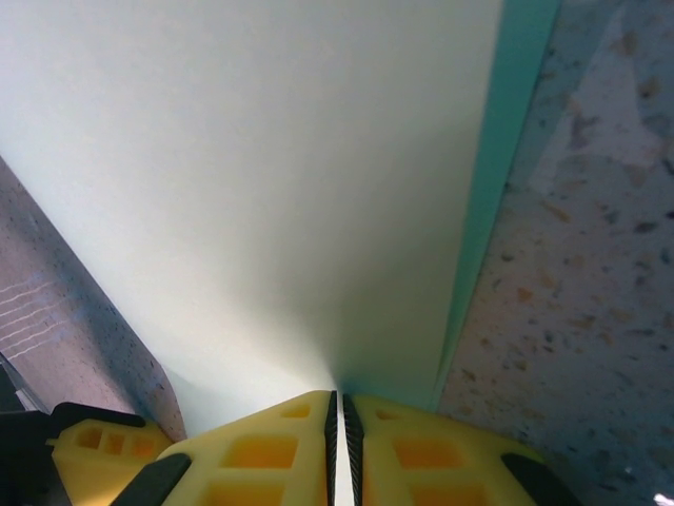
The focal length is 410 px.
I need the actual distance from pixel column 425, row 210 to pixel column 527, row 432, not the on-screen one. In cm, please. 3.9 centimeters
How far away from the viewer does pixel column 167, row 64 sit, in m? 0.084 meters
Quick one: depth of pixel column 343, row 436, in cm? 9.8 centimeters
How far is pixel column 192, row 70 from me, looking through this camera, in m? 0.080 meters
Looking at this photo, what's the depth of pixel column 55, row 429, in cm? 17.7 centimeters
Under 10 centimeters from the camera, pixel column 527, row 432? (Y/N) Y
